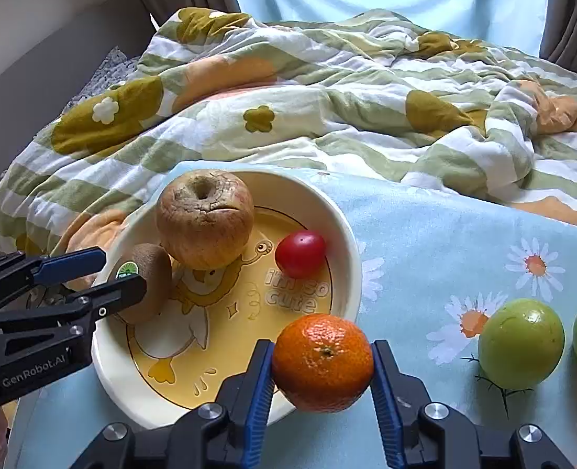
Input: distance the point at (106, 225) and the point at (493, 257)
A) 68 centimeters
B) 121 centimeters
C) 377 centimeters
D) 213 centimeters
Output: A) 68 centimeters
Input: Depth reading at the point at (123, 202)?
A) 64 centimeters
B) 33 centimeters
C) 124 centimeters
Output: A) 64 centimeters
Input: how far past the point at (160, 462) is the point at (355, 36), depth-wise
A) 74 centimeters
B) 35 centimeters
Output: A) 74 centimeters
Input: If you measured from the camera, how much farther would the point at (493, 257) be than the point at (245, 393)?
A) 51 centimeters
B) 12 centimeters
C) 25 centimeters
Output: B) 12 centimeters
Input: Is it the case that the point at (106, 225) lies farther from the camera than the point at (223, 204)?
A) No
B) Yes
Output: B) Yes
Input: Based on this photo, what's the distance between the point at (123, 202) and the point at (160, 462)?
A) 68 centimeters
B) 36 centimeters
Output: A) 68 centimeters
